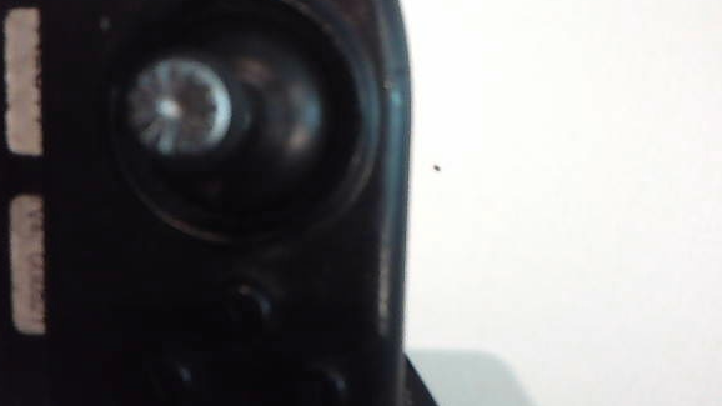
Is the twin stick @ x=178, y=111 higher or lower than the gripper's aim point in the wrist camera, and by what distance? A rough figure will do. up by 51 millimeters
